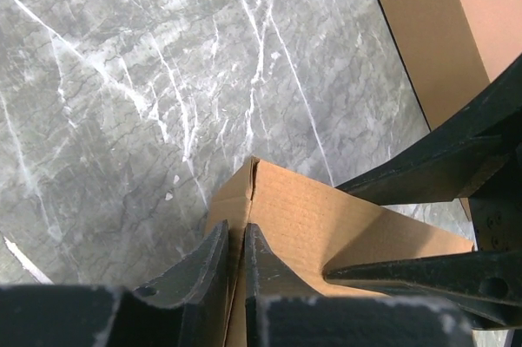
L/R of the cardboard box located at (x=313, y=223) w.r.t. gripper	right
forward reach from the gripper tips to the cardboard box located at (x=313, y=223) (millimetres)	16
